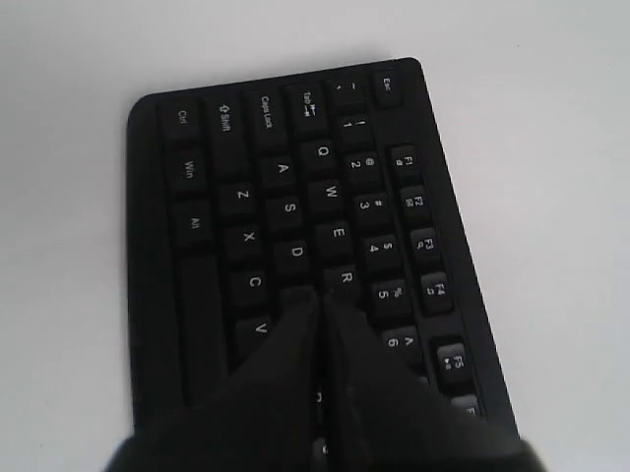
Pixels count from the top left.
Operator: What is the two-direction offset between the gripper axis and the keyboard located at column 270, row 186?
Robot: Left: 1.9cm, up: 1.3cm
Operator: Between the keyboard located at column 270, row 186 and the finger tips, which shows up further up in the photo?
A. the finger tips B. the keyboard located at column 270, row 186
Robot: B. the keyboard located at column 270, row 186
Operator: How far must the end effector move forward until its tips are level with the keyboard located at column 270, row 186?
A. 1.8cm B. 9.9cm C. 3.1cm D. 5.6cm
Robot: B. 9.9cm
